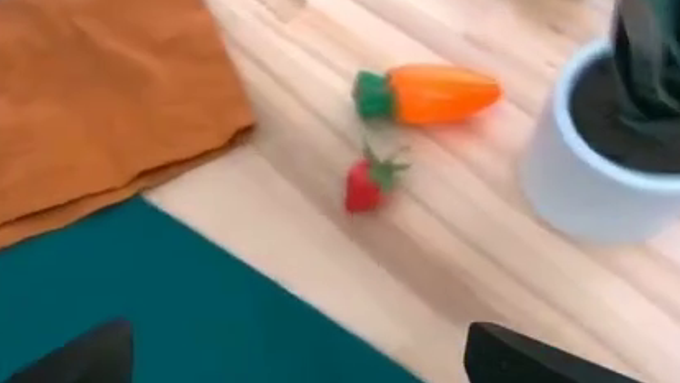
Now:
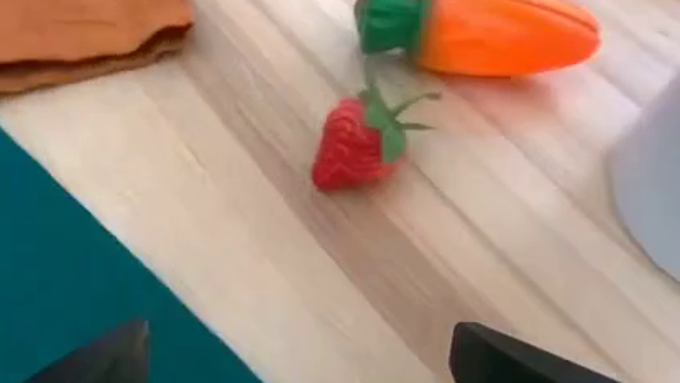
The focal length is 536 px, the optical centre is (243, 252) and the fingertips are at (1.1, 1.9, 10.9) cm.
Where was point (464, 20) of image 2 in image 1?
[419, 95]
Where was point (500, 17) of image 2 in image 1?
[440, 91]
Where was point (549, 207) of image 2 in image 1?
[485, 201]
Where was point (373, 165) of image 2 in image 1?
[379, 197]
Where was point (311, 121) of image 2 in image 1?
[337, 169]
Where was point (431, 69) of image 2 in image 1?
[404, 123]
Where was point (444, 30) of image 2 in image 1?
[408, 102]
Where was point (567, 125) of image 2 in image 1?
[491, 143]
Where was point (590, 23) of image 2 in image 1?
[493, 83]
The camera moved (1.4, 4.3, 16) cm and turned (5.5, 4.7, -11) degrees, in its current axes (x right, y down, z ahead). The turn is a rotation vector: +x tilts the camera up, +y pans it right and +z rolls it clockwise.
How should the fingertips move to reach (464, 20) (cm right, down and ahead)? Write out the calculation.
Match in image 1: (419, 95)
Lens distortion: small
Corrected for the turn = (419, 95) rotated by (-5.5, -4.7, 11) degrees = (389, 183)
Parallax in y = 183 - 20 = 163 px
Pixels from centre = 183 - 252 = -69 px
Depth = (focal length * move down - pixels from centre * move ahead) / parallax = (536 * 4.3 - (-69) * 16) / 163 = (2304.8 - (-1104)) / 163 = 3408.8 / 163 = 20.9 cm
Right of the camera = (x - centre x) * depth / focal length = (464 - 243) * 20.9 / 536 = 8.6 cm
Down from the camera = (y - centre y) * depth / focal length = (20 - 252) * 20.9 / 536 = -9.0 cm
From the fingertips = (right, down, depth) - fingertips = (8.6, -9.0, 20.9) - (1.1, 1.9, 10.9) = (7.5, -10.9, 10.0) cm
If I closed now, would that point be between the fingertips? no
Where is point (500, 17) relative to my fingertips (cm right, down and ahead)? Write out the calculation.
Match in image 1: (440, 91)
Lens distortion: small
Corrected for the turn = (440, 91) rotated by (-5.5, -4.7, 11) degrees = (409, 183)
Parallax in y = 183 - 17 = 166 px
Pixels from centre = 183 - 252 = -69 px
Depth = (focal length * move down - pixels from centre * move ahead) / parallax = (536 * 4.3 - (-69) * 16) / 166 = (2304.8 - (-1104)) / 166 = 3408.8 / 166 = 20.5 cm
Right of the camera = (x - centre x) * depth / focal length = (500 - 243) * 20.5 / 536 = 9.8 cm
Down from the camera = (y - centre y) * depth / focal length = (17 - 252) * 20.5 / 536 = -9.0 cm
From the fingertips = (right, down, depth) - fingertips = (9.8, -9.0, 20.5) - (1.1, 1.9, 10.9) = (8.7, -10.9, 9.6) cm
If I closed now, would that point be between the fingertips? no
